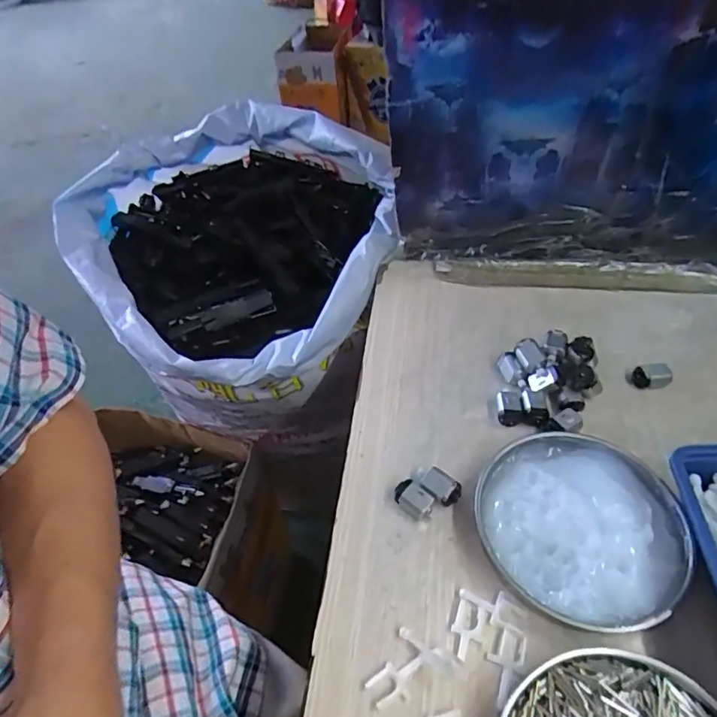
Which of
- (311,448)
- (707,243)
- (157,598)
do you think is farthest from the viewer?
(311,448)

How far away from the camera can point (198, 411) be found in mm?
664

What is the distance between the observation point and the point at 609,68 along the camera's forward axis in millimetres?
412

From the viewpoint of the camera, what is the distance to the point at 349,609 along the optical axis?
331 millimetres

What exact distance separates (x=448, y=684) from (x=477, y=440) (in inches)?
6.76

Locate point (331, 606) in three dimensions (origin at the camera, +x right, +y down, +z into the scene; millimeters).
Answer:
(-17, 160, 334)

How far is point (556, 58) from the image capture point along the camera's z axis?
1.321 feet

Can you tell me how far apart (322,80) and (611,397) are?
183.2 cm

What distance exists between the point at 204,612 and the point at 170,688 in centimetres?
8.6

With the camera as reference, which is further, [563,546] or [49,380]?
[563,546]

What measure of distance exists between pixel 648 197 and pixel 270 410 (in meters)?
0.440

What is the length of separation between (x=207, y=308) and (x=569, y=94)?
1.346ft

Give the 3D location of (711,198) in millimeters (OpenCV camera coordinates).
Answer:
(327, -148, 480)

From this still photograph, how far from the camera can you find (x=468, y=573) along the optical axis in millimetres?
338

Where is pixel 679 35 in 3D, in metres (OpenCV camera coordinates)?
(0.243, -0.245, 0.393)

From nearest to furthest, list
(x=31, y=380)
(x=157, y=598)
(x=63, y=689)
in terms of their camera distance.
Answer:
1. (x=63, y=689)
2. (x=31, y=380)
3. (x=157, y=598)

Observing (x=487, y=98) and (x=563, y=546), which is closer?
(x=563, y=546)

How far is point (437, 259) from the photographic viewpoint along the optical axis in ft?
1.828

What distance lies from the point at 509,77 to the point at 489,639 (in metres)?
0.415

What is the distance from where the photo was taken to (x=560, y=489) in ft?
1.153

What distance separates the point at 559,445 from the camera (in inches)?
15.40

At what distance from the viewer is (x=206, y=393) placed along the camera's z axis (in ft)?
1.862

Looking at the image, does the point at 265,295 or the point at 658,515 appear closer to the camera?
the point at 658,515
